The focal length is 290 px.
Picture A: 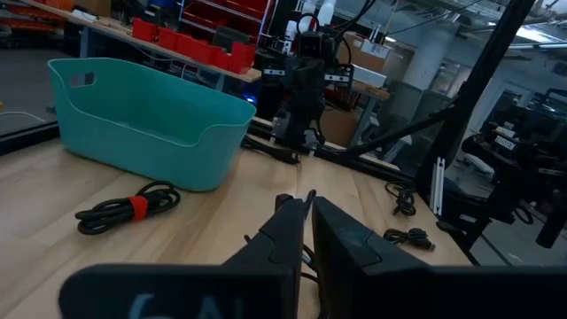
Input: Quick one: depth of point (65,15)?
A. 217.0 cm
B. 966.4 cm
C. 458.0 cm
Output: A
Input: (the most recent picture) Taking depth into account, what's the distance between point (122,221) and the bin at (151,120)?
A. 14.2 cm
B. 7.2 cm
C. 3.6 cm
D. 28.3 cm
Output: D
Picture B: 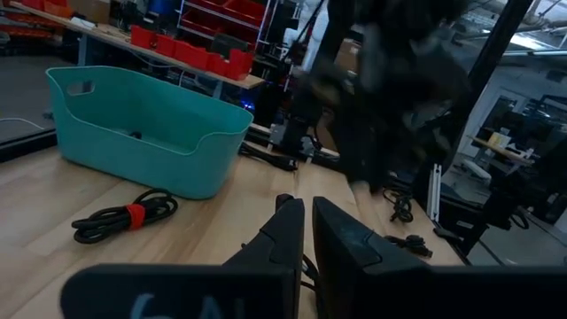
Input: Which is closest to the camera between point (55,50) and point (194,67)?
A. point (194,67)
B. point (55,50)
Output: A
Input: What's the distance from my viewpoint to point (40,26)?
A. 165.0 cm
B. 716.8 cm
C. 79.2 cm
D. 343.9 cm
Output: D
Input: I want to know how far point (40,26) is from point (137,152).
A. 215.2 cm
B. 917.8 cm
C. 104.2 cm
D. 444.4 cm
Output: D
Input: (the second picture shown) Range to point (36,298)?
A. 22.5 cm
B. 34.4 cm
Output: A
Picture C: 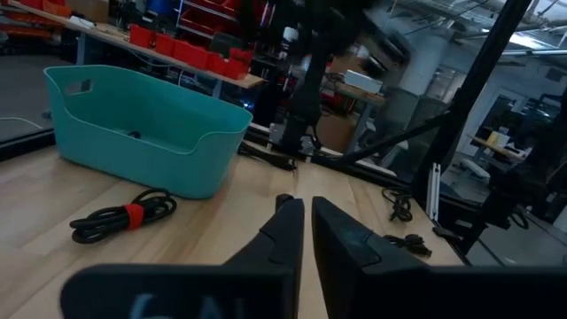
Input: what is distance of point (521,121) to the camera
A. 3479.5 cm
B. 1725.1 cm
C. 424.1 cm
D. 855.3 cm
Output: C
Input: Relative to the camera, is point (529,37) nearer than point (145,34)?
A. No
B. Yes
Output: A
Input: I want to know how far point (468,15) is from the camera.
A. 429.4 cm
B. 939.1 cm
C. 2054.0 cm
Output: A
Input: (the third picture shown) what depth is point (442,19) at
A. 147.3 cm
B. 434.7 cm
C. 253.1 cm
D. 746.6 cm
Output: B
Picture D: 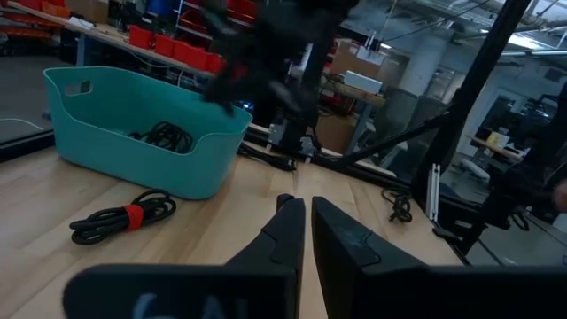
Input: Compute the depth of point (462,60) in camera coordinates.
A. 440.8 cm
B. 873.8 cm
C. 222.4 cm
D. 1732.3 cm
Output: A
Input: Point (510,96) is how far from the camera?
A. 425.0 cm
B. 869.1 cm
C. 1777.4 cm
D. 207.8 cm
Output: A
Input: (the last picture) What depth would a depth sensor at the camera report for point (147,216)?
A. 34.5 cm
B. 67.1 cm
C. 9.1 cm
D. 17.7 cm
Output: A
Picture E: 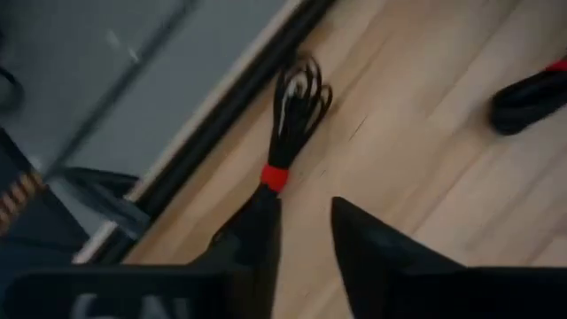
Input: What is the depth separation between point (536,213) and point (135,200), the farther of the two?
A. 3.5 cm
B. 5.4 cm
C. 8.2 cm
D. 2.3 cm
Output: B
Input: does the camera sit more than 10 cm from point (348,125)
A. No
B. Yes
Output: B
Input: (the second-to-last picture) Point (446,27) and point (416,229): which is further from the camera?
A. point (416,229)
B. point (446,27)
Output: B
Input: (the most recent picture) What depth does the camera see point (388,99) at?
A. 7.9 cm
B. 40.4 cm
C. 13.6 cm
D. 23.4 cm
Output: D
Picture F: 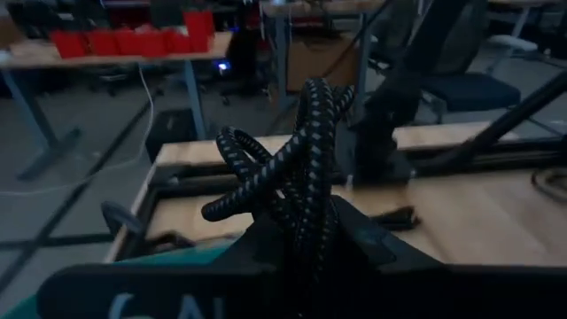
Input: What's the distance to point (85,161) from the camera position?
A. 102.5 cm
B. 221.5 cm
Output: B
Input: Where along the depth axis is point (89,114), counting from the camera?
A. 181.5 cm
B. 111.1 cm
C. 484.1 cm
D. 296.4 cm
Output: D
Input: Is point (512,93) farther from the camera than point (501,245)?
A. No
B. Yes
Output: B
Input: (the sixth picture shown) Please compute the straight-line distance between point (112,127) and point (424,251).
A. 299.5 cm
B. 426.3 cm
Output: A
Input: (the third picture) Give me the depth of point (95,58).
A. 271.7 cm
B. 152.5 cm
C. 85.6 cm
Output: A
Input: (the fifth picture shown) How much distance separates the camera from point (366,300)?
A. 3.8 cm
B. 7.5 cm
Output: B
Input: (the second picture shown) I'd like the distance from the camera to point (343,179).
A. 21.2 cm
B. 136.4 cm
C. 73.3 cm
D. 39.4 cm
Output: C
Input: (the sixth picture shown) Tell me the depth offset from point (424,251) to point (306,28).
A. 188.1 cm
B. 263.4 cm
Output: A
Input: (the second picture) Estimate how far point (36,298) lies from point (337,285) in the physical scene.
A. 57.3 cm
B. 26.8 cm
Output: B
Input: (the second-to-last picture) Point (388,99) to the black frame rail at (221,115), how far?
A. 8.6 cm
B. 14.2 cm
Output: B
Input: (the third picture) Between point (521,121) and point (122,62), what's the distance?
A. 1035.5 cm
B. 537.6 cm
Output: B
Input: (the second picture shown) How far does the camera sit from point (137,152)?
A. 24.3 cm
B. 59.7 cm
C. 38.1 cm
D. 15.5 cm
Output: C
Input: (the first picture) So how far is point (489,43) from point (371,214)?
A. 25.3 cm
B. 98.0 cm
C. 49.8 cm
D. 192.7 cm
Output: C
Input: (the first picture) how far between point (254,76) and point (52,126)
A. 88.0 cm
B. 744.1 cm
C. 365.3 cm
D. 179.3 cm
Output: D
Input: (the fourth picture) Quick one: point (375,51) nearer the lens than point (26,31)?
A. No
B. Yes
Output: B
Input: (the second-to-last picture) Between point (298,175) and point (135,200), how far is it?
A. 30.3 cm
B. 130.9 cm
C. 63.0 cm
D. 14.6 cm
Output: D
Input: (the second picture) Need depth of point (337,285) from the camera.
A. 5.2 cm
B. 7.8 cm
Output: B
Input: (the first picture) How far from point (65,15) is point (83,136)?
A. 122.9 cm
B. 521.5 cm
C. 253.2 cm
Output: C
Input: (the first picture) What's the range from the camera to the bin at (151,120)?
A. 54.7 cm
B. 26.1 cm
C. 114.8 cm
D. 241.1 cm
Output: A
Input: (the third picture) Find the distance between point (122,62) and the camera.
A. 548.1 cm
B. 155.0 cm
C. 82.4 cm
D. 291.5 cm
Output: D
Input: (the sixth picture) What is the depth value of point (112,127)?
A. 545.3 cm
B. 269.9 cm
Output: B
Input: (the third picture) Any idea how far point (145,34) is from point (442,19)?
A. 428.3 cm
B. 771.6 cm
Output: A
